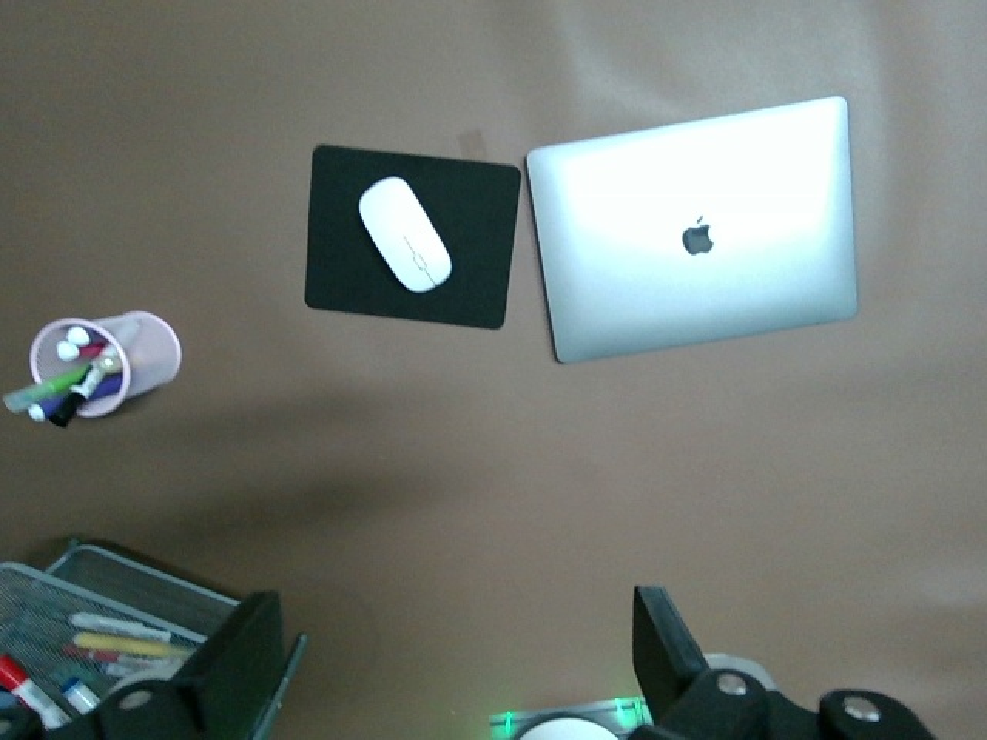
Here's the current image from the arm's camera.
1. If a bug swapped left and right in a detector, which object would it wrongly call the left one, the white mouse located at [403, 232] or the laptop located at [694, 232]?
the laptop
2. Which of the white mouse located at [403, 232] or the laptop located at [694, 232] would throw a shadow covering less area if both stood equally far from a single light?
the white mouse
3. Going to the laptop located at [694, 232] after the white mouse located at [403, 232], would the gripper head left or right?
right
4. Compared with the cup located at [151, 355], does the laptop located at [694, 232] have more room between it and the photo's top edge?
no
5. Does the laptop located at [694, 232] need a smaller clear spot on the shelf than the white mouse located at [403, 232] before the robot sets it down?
no
